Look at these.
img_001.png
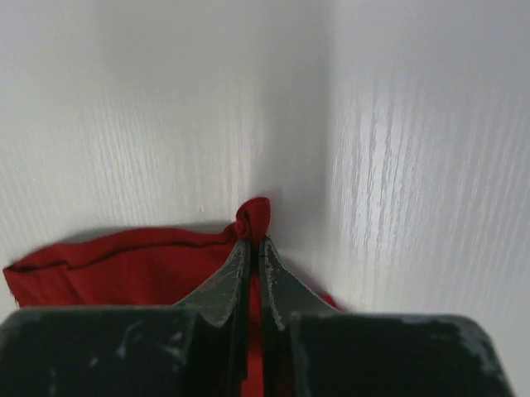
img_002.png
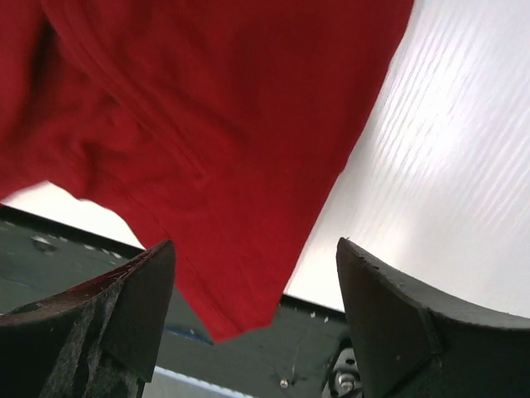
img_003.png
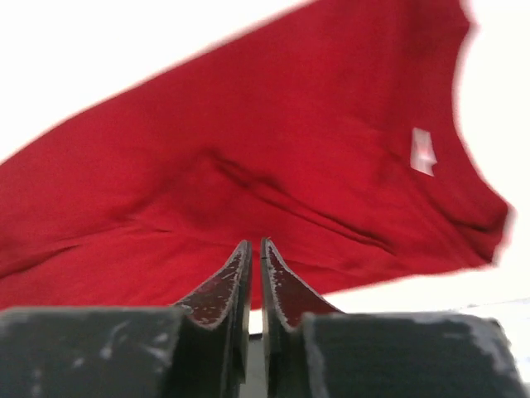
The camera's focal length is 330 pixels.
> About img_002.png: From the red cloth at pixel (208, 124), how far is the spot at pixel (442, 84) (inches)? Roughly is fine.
Approximately 5 in.
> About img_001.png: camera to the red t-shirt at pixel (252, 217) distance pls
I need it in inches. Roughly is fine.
Approximately 6 in.
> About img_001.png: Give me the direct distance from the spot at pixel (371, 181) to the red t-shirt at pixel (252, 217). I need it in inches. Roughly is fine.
Approximately 2 in.
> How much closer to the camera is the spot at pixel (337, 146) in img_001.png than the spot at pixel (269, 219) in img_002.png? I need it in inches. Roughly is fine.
3 in.
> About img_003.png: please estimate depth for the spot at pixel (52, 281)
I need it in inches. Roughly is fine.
Approximately 15 in.
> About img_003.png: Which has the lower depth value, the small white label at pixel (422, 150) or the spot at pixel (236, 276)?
The spot at pixel (236, 276).
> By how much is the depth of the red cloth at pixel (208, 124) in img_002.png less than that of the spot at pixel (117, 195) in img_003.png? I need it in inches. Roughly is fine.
5 in.
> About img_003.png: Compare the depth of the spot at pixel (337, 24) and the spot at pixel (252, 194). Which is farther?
The spot at pixel (252, 194).
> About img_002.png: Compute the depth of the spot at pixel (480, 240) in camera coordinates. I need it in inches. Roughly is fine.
Approximately 7 in.
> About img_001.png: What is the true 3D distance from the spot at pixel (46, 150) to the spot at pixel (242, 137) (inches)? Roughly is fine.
Approximately 4 in.
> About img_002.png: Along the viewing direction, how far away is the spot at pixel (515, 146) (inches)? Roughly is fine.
Approximately 6 in.
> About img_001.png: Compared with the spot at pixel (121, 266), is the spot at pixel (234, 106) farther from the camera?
Nope.
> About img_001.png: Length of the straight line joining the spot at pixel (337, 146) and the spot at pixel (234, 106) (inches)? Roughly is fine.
Approximately 2 in.
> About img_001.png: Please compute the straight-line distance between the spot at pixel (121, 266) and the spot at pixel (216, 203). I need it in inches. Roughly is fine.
Approximately 2 in.
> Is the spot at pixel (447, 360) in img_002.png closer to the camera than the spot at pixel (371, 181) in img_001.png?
Yep.
